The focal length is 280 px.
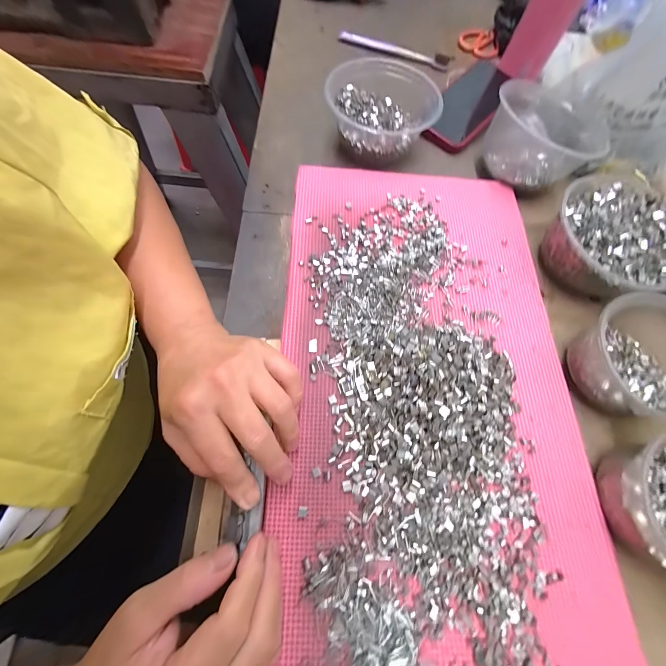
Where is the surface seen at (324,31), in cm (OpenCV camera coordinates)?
(-1.4, -49.4, 46.4)

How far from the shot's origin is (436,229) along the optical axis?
0.317 m

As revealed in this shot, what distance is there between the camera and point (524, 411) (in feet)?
0.845

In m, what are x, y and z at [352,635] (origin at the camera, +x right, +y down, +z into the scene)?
(0.013, 0.203, 0.190)

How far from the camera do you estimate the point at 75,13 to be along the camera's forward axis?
1.495 feet

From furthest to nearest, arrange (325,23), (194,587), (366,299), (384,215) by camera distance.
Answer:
(325,23) → (384,215) → (366,299) → (194,587)

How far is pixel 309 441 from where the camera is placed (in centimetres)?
23.5

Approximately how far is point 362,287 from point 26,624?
0.504 m

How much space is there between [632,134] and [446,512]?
1.524 feet

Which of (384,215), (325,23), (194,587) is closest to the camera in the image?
(194,587)

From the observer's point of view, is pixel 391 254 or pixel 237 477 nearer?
pixel 237 477

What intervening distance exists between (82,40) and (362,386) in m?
0.733

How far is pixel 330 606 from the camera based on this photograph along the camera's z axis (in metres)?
0.197

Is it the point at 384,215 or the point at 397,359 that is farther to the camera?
the point at 384,215

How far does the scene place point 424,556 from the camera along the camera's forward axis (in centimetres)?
20.7

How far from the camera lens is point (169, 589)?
161 mm

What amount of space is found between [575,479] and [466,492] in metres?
0.102

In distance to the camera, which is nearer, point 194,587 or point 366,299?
point 194,587

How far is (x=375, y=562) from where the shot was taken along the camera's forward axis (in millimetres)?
207

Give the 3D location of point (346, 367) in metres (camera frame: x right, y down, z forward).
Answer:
(0.012, 0.031, 0.254)

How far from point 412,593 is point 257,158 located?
1.524ft

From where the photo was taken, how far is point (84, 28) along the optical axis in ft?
1.540

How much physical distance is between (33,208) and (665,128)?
0.588 m
